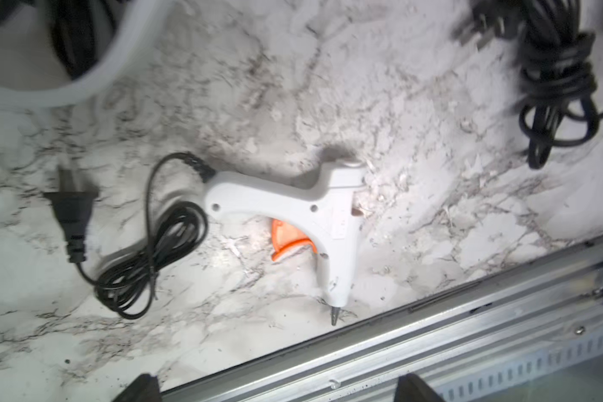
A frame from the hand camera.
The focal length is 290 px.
how far do the fingers have to go forward to get to the white glue gun at pixel column 297, row 205
Answer:
10.3 cm
Give the two-axis move, ignoring depth, that centers the gripper on the white glue gun at pixel column 297, row 205.
Answer:
right by 1.6 cm, up by 1.8 cm
How much do the fingers need to go left or right to get in line with the aluminium rail at pixel column 429, row 320?
Answer:
right by 14.0 cm
